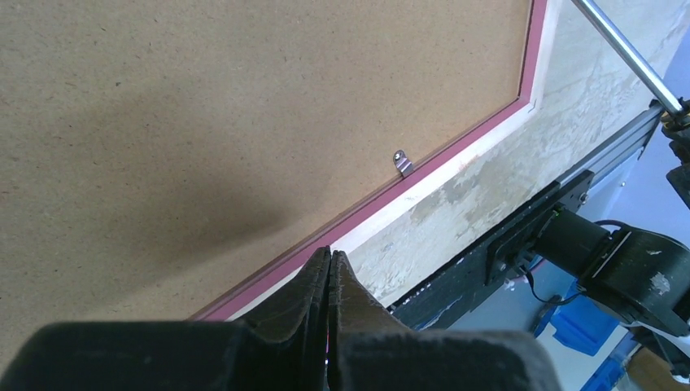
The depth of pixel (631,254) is 33 cm.
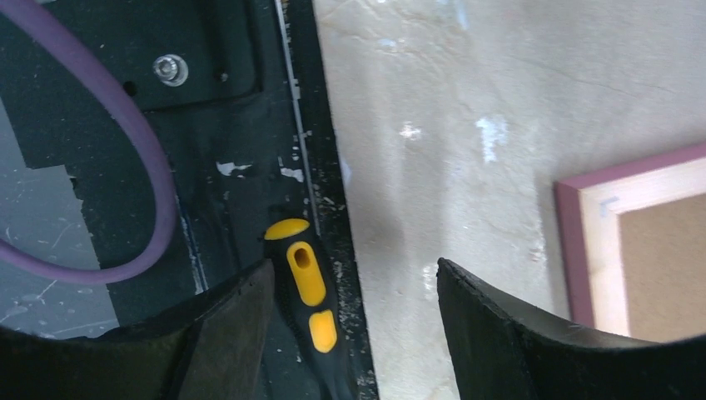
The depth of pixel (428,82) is 16 cm.
